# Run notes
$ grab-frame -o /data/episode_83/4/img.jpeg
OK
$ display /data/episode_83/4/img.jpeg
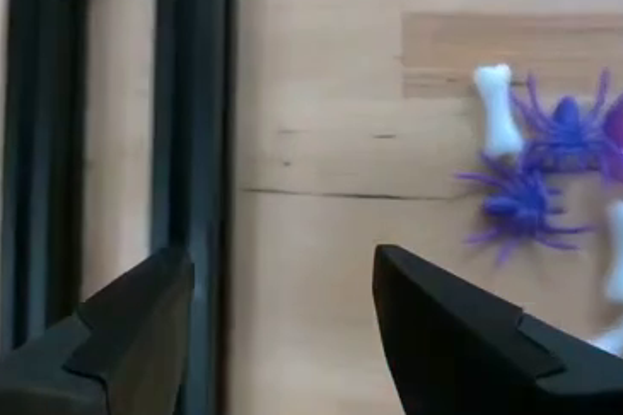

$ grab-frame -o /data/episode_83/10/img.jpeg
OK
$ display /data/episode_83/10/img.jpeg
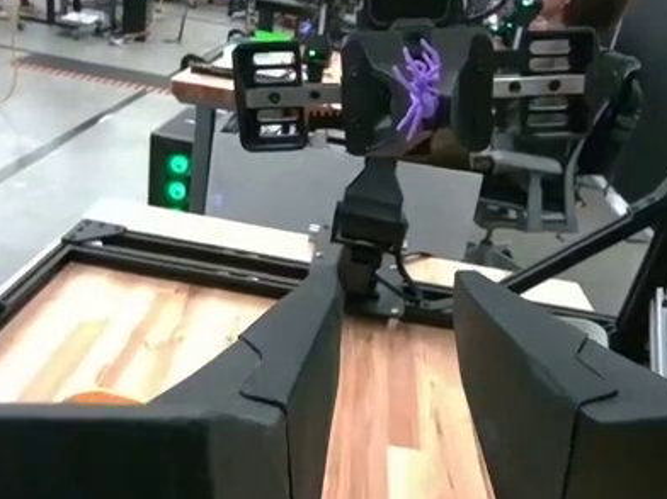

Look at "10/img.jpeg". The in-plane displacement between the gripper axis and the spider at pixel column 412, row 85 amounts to 0.014 metres right and 0.023 metres up.
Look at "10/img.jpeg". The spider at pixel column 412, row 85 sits 0.227 metres from the camera.
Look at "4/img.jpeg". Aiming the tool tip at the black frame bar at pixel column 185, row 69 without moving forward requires 0.027 metres left and 0.029 metres up.
